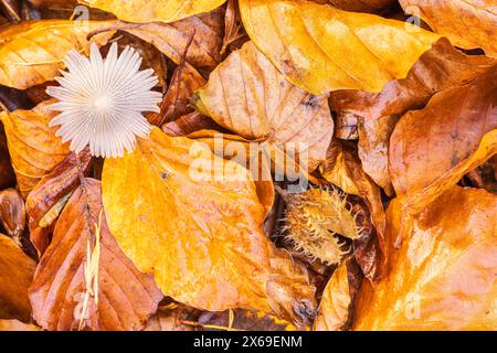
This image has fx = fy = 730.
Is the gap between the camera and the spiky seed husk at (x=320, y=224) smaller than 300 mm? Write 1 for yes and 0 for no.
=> 1
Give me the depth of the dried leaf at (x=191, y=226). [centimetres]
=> 21.5 cm.
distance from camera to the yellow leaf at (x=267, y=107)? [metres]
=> 0.214 m.
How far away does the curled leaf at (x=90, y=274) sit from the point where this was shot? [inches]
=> 8.7 in.
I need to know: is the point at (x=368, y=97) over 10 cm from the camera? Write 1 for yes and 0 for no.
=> 1
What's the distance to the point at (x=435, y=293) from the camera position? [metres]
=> 0.220 m.
